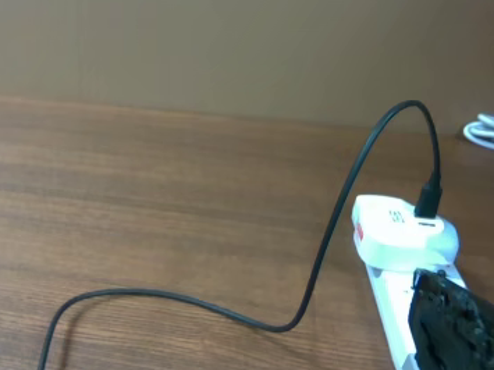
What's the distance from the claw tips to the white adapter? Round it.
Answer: 0.28 m
